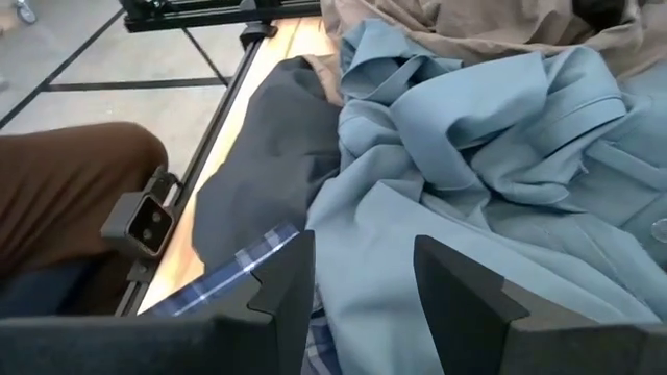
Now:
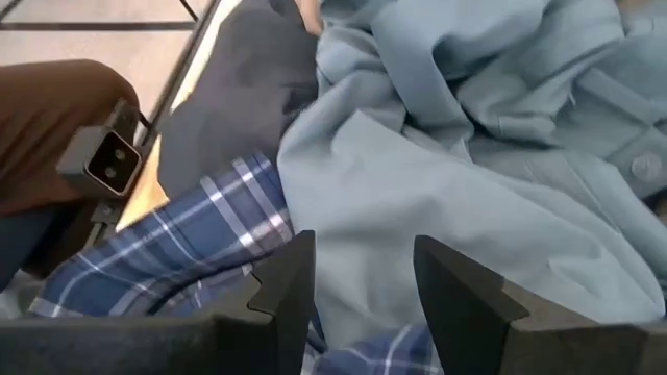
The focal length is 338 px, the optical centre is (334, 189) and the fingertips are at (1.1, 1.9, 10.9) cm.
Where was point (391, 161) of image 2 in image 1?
[412, 233]
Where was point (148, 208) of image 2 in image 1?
[180, 271]
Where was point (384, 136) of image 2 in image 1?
[404, 206]
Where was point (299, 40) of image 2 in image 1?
[321, 110]
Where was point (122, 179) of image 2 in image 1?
[157, 240]
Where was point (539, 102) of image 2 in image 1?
[550, 171]
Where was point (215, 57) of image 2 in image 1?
[245, 131]
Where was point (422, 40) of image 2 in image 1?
[436, 123]
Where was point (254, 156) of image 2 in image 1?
[285, 228]
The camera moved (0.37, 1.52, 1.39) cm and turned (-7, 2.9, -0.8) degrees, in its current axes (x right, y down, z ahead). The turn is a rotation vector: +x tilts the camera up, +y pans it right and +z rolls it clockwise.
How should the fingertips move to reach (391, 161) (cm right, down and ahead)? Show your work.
Same point in image 1: (412, 233)
Lens distortion: small
With the camera's turn undone = (412, 233) rotated by (7, -2.9, 0.8) degrees = (393, 192)
Parallax in y = 192 - 161 = 31 px
Pixels from centre = 192 - 189 = 3 px
Depth = (focal length · move down - pixels from centre · move ahead) / parallax = (338 · 1.52 - 3 · 1.39) / 31 = (513.76 - 4.17) / 31 = 509.59 / 31 = 16.4 cm
Right of the camera = (x - centre x) · depth / focal length = (391 - 334) · 16.4 / 338 = 2.8 cm
Down from the camera = (y - centre y) · depth / focal length = (161 - 189) · 16.4 / 338 = -1.4 cm
Offset = (right, down, depth) - fingertips = (2.8, -1.4, 16.4) - (1.1, 1.9, 10.9) = (1.7, -3.3, 5.5) cm
If I closed now, would that point be between the fingertips? no
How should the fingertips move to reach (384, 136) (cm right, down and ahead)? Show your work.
Same point in image 1: (404, 206)
Lens distortion: small
With the camera's turn undone = (404, 206) rotated by (7, -2.9, 0.8) degrees = (386, 166)
Parallax in y = 166 - 136 = 30 px
Pixels from centre = 166 - 189 = -23 px
Depth = (focal length · move down - pixels from centre · move ahead) / parallax = (338 · 1.52 - (-23) · 1.39) / 30 = (513.76 - (-31.97)) / 30 = 545.73 / 30 = 18.2 cm
Right of the camera = (x - centre x) · depth / focal length = (384 - 334) · 18.2 / 338 = 2.7 cm
Down from the camera = (y - centre y) · depth / focal length = (136 - 189) · 18.2 / 338 = -2.9 cm
Offset = (right, down, depth) - fingertips = (2.7, -2.9, 18.2) - (1.1, 1.9, 10.9) = (1.6, -4.8, 7.3) cm
If I closed now, would that point be between the fingertips? no
